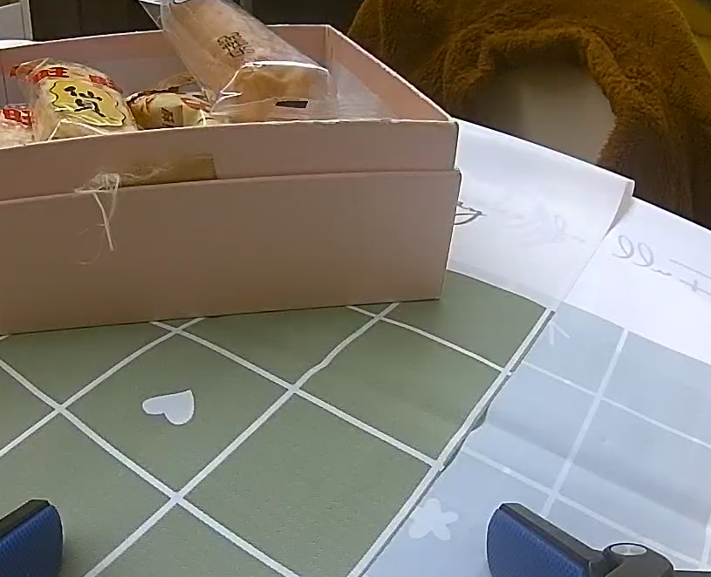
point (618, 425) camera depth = 0.195 m.
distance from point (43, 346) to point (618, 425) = 0.191 m.
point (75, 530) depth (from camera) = 0.144 m.
